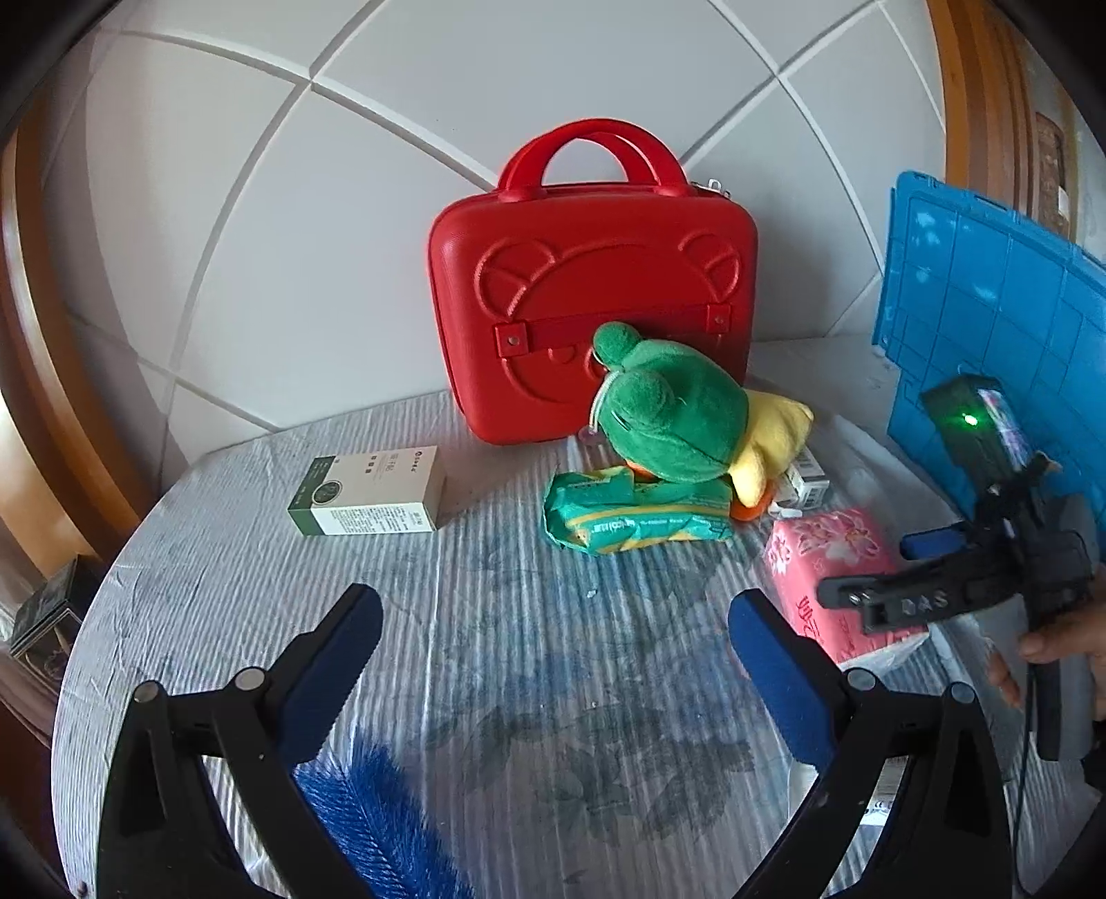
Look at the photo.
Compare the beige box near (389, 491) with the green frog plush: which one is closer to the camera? The green frog plush
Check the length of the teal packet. ~14.1 centimeters
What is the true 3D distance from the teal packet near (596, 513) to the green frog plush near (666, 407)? ~8.8 centimeters
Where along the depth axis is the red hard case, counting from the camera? ~29.2 centimeters
